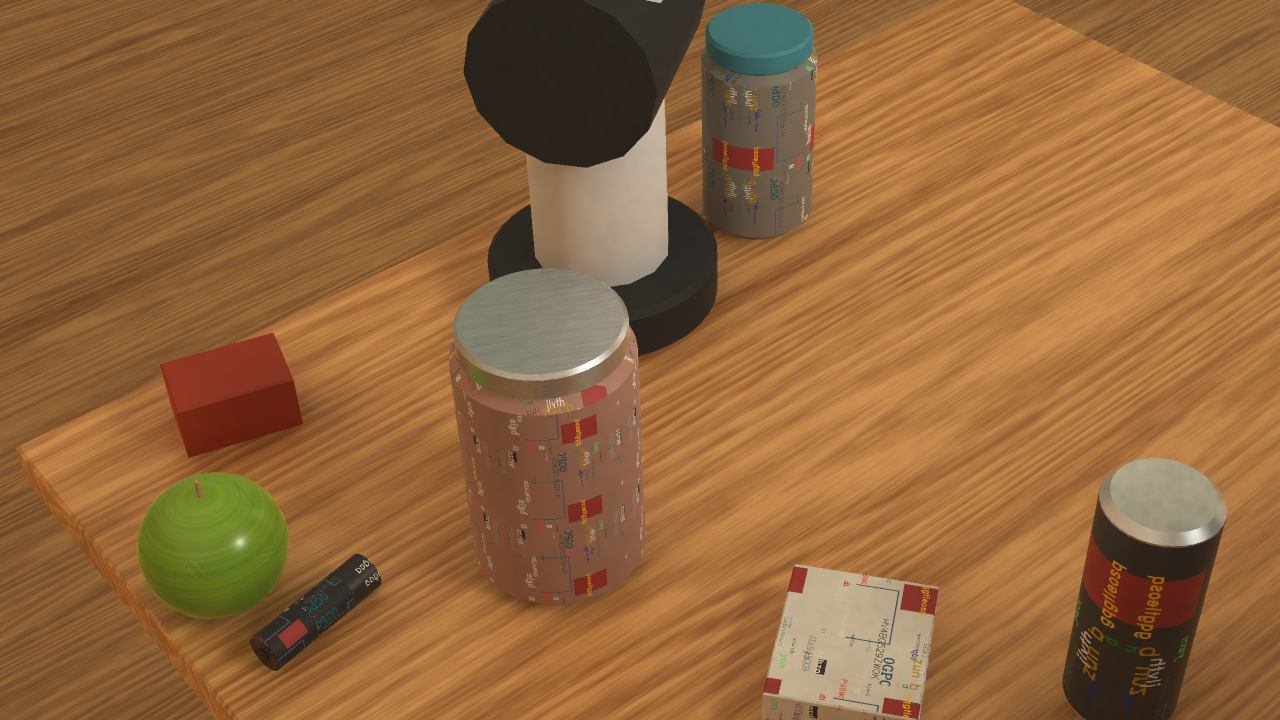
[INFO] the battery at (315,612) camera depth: 855 mm
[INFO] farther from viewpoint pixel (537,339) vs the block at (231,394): the block at (231,394)
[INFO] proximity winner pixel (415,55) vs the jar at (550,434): the jar at (550,434)
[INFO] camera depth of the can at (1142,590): 740 mm
